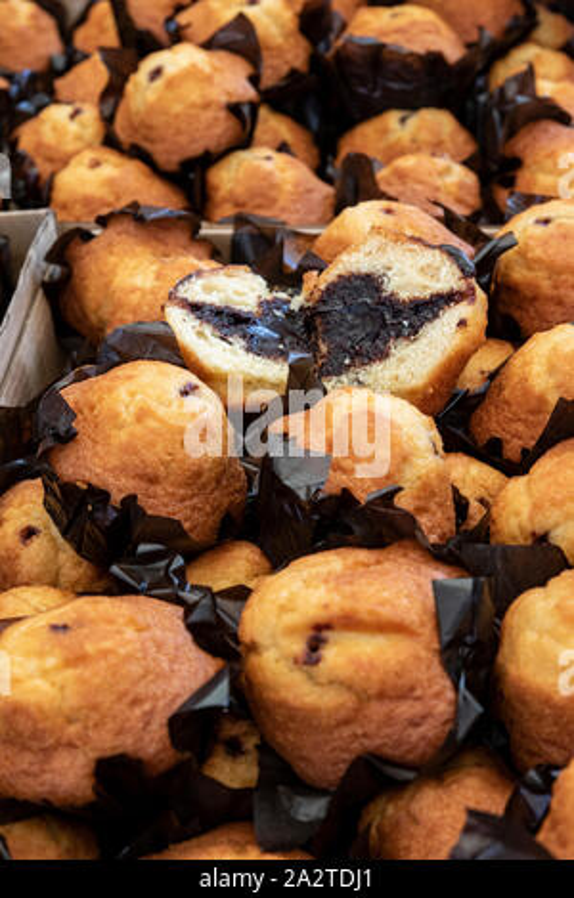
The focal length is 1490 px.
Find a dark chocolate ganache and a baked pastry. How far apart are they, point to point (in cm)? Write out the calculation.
Dark chocolate ganache: at (370, 320), depth ≈ 60.5 cm
Baked pastry: at (349, 660), depth ≈ 45.5 cm
Gap across the image ≈ 11.8 cm
Depth gap = 60.5 - 45.5 = 15.0 cm
Distance = sqrt(gap across the image^2 + depth gap^2) = sqrt(11.8^2 + 15.0^2) = 19.1 cm
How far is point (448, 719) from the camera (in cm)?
46.1
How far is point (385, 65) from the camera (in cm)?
77.3
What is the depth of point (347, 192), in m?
0.730
